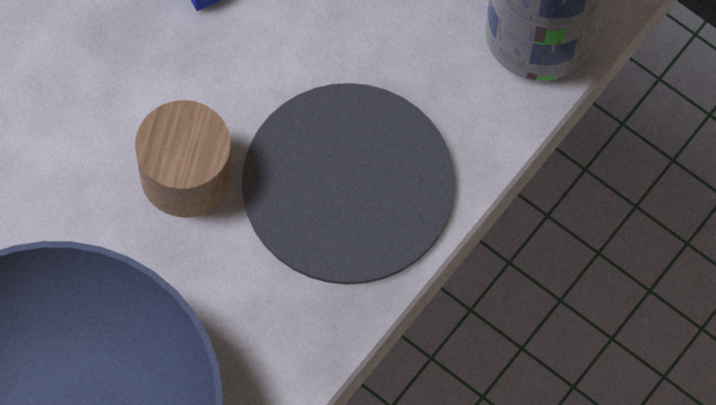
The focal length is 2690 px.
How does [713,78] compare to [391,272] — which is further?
[713,78]

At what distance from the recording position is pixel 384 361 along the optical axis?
2.13 metres

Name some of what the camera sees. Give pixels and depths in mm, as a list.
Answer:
- coaster (348, 183): 1263 mm

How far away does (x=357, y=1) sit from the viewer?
4.265ft

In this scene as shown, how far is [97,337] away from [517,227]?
38.51 inches

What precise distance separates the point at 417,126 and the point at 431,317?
882 millimetres

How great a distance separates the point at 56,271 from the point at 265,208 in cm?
10.7

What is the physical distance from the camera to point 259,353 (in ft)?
4.06

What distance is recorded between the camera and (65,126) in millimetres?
1275

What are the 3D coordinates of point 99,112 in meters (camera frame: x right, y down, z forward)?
(-0.123, -0.043, 1.278)

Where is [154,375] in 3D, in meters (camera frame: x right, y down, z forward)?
(-0.092, 0.078, 1.220)

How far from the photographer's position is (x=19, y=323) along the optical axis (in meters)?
1.23

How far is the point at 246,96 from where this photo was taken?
50.47 inches

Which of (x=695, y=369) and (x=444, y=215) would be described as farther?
(x=695, y=369)

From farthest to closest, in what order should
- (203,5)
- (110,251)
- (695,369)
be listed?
(695,369), (203,5), (110,251)

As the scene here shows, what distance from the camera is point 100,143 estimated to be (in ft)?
4.17

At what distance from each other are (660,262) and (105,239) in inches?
38.53

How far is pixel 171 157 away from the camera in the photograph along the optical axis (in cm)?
122.9
